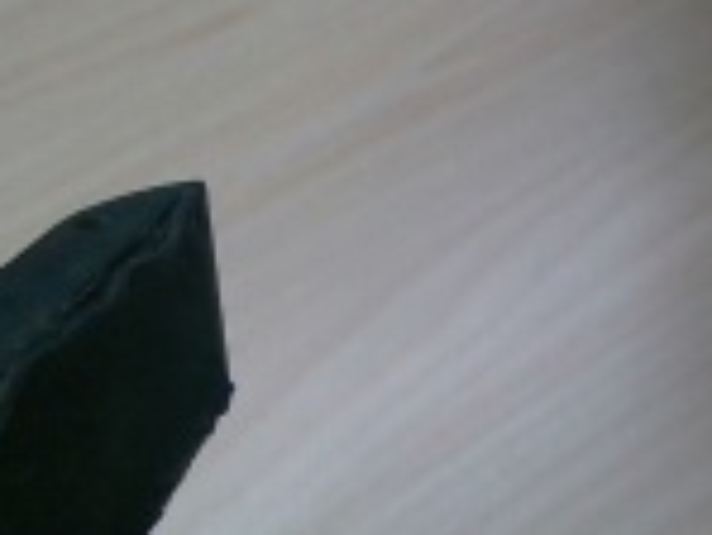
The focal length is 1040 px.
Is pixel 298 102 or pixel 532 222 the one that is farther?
pixel 298 102

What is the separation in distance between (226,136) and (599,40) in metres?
0.113

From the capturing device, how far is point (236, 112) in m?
0.315

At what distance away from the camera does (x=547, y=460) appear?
23.7cm

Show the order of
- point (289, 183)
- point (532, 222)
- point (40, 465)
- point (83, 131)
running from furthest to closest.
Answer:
point (83, 131)
point (289, 183)
point (532, 222)
point (40, 465)

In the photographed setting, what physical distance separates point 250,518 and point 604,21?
0.172 meters

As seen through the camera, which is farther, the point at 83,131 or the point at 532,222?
the point at 83,131

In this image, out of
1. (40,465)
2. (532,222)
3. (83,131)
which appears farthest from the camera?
(83,131)

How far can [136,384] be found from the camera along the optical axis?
83 millimetres

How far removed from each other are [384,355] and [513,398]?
0.034 metres

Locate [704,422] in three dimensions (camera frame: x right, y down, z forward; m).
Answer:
(0.080, 0.036, 0.232)

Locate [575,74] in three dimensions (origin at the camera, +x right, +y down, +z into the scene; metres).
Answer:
(0.064, -0.056, 0.294)

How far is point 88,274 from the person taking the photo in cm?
8.1

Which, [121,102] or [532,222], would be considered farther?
[121,102]

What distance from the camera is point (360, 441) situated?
25.1cm

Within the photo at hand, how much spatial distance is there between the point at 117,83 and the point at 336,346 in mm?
121

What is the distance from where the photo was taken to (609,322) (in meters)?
0.250

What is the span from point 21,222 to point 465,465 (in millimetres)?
147

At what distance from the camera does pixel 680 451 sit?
0.230 meters

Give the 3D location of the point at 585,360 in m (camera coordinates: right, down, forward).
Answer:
(0.056, 0.023, 0.247)

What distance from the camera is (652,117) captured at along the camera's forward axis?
28.0cm

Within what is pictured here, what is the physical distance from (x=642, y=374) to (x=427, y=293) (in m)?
0.059

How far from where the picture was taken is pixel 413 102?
302 millimetres
